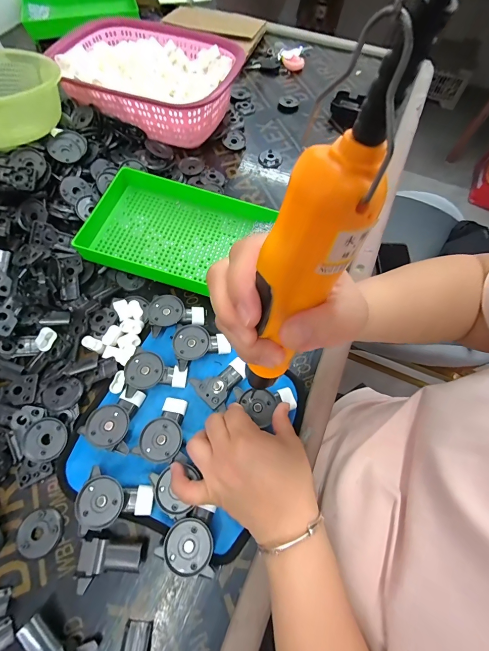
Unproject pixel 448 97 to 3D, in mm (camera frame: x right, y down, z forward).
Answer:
(1113, -1248, 1632)

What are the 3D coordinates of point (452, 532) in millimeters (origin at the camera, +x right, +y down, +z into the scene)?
(131, 130, 188)

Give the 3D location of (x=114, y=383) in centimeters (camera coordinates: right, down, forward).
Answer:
(-14.8, 6.6, 34.2)

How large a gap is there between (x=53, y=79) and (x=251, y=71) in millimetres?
411

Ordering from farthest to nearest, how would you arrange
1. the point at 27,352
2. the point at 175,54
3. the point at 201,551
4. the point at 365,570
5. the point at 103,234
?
the point at 175,54 > the point at 103,234 > the point at 27,352 > the point at 201,551 > the point at 365,570

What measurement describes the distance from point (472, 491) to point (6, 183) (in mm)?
572

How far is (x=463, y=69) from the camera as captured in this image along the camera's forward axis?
60.73 inches

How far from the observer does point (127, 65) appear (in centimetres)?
51.4

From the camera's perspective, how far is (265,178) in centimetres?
50.1

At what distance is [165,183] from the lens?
16.75 inches

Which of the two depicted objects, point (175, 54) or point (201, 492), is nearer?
point (201, 492)

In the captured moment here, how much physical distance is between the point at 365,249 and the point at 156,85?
0.472 meters

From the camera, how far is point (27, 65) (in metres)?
0.431

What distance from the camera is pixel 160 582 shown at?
27.6 centimetres

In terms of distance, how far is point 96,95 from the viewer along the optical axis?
18.47 inches

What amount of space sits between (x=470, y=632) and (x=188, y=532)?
20.7 cm

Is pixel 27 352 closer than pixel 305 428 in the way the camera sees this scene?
No

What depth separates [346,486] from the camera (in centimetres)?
27.8

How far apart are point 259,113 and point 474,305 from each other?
20.74 inches

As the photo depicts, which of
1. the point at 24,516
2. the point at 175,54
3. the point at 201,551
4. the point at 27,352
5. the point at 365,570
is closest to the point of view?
the point at 365,570

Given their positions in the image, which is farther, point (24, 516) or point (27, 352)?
point (27, 352)

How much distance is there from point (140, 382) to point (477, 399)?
0.309m

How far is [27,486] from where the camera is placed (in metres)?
0.303
